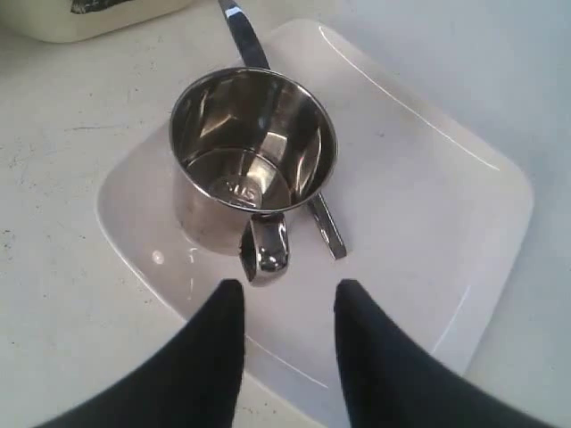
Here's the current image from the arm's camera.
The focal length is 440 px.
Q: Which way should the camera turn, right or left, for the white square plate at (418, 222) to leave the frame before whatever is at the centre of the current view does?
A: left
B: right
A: A
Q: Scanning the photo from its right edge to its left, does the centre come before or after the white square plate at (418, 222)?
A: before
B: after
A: B
